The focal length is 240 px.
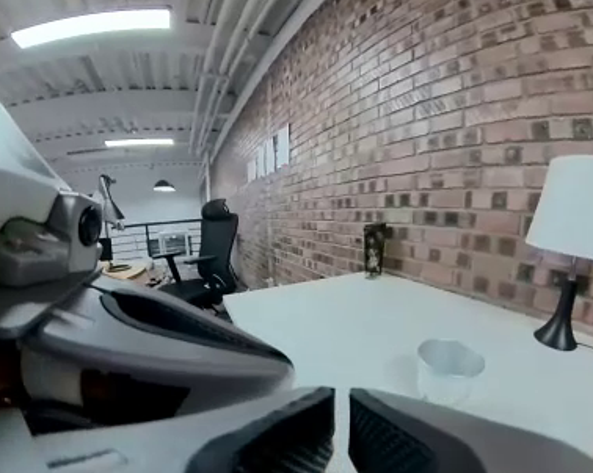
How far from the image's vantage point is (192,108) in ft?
11.768

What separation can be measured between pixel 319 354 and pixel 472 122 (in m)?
0.737

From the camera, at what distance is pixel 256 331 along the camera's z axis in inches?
18.62

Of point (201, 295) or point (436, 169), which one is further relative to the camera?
point (201, 295)

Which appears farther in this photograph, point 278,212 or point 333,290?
point 278,212

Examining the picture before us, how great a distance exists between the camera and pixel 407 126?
0.773 meters

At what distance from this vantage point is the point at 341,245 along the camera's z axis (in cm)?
116.6

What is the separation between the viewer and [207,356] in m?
0.081

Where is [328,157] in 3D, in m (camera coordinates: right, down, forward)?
(0.163, -0.427, 1.247)

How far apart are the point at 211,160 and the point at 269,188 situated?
3370 millimetres

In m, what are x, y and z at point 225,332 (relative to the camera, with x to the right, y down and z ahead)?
(-0.035, 0.044, 0.105)

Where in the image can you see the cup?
(449, 370)

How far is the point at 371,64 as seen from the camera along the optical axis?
0.915 m

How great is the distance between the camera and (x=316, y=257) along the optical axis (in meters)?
1.410

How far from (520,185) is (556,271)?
0.773ft

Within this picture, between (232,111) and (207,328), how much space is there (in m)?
4.035

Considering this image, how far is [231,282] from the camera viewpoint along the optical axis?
1846 mm

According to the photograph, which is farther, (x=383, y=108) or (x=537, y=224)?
(x=383, y=108)
